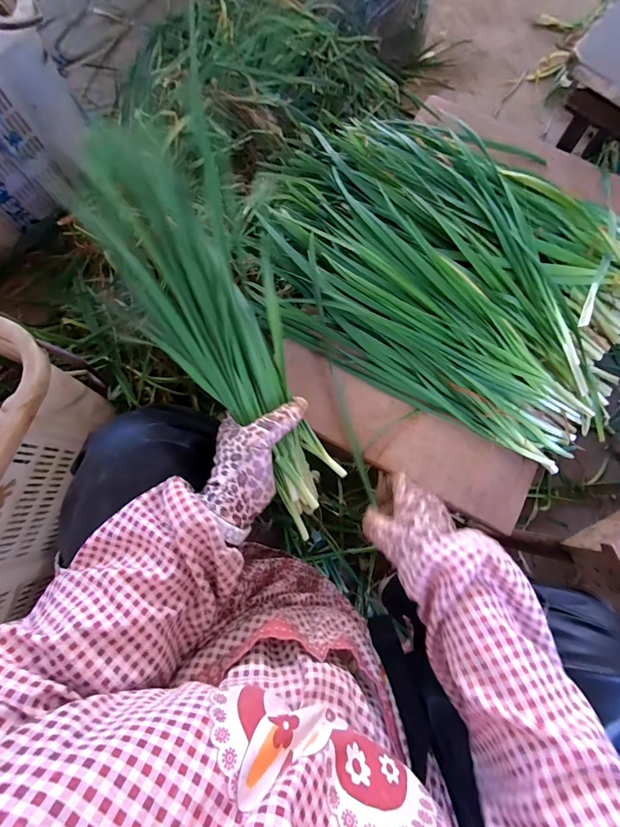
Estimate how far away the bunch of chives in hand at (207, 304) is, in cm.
34.4
